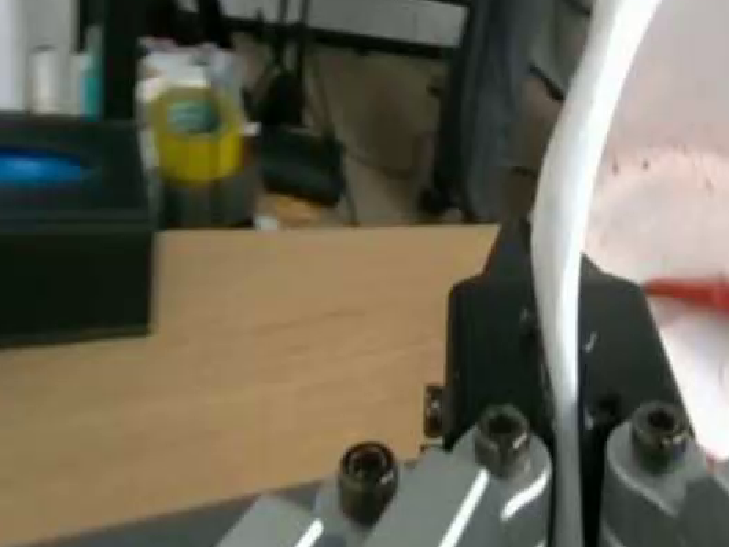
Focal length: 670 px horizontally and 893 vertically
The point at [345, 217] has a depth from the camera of 226 cm.
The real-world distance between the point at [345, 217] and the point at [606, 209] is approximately 207 cm.
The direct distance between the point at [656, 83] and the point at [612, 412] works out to 11 cm.
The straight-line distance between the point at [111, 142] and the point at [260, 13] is 242 cm.
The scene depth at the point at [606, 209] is 19 cm.
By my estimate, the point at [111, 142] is 64 cm from the camera.
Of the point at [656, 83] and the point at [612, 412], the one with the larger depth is the point at [656, 83].
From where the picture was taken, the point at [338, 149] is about 231 cm away.
